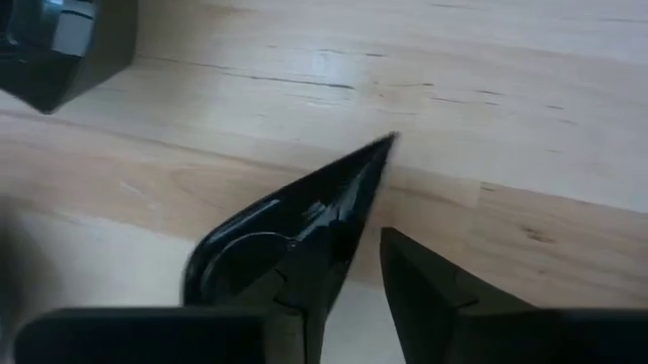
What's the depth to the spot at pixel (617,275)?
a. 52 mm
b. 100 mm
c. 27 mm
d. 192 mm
b
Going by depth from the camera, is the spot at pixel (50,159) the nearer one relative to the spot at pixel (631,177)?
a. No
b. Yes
a
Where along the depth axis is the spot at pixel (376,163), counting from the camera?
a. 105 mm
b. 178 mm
a
